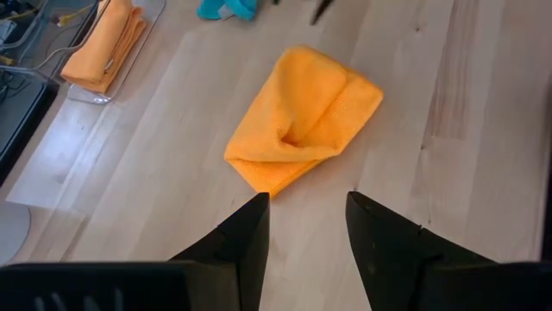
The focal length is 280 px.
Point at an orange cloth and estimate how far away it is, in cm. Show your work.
Location: (316, 102)
Opposite edges: (254, 188), (340, 65)
Span in the image = √((340 - 254)² + (188 - 65)²) = 150 px
True span ≈ 16.0 cm
Distance from the camera = focal length × true span / span in the image = 280 × 16.0 / 150 = 29.9 cm
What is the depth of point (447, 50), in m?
0.296
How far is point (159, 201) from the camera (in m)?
0.353
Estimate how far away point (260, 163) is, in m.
0.304
